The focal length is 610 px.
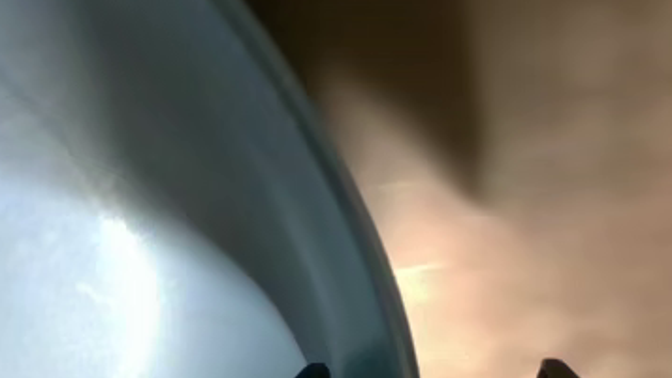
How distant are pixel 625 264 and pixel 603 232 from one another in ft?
0.04

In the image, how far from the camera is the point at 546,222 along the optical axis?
119mm

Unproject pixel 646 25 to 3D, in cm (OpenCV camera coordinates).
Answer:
(5.5, -2.9, 10.2)

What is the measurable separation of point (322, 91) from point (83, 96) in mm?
38

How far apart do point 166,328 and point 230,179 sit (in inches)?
1.34

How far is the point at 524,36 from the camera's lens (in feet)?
0.34

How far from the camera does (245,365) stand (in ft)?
0.40

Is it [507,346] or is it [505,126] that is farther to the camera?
[507,346]

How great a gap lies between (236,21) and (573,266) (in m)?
0.08

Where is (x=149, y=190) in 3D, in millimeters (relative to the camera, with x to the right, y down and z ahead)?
(-31, 0, 109)

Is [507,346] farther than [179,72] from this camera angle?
Yes

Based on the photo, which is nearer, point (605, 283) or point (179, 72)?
point (179, 72)

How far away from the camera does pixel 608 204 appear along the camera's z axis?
0.12 meters

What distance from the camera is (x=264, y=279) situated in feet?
0.37

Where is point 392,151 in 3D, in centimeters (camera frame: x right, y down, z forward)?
(1.1, -0.7, 11.1)

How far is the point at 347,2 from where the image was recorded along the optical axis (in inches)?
3.91

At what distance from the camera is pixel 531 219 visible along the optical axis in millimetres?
119

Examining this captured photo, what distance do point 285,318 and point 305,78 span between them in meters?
0.04

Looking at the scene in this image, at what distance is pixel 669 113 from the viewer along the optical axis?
0.361 feet

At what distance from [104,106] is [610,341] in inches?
4.56

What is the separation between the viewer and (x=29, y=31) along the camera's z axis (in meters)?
0.10
